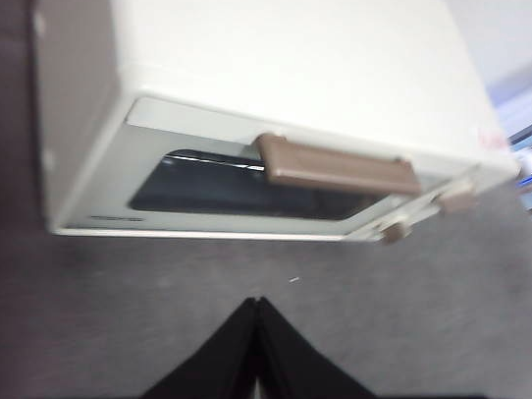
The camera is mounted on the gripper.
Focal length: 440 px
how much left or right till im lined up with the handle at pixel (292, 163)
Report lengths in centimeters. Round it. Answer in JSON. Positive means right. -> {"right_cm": 2}
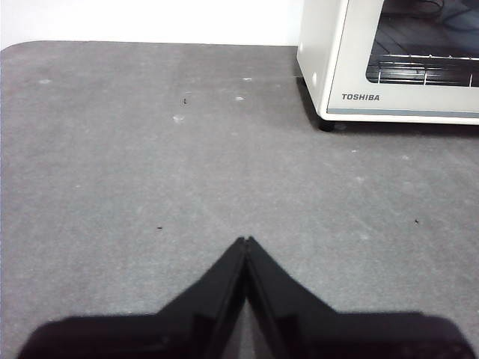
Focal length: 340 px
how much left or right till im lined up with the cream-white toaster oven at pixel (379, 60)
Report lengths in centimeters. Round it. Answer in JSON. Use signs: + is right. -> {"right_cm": 13}
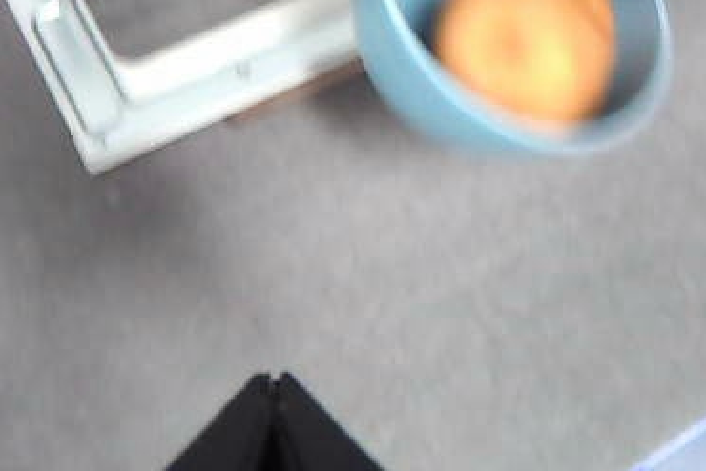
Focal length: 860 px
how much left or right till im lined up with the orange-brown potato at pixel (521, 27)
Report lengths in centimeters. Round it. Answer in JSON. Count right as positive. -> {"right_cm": 10}
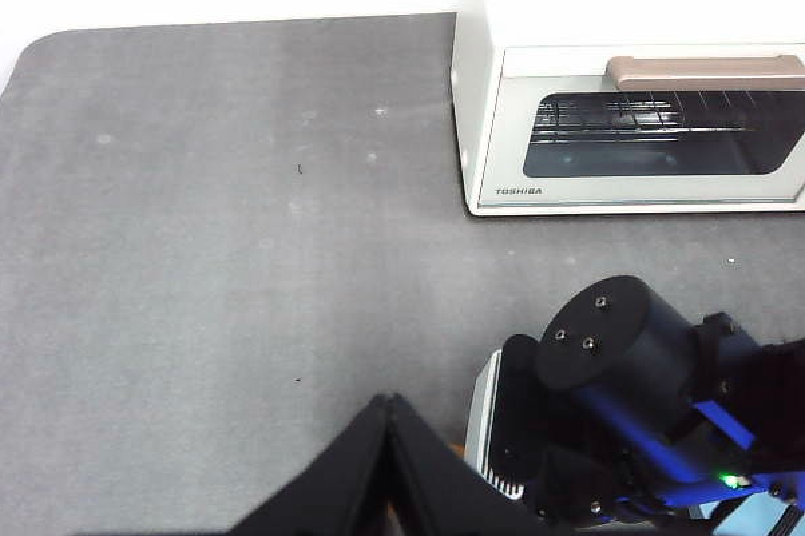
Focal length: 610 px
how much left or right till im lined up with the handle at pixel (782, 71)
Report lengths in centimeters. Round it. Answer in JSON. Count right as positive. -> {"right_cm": 27}
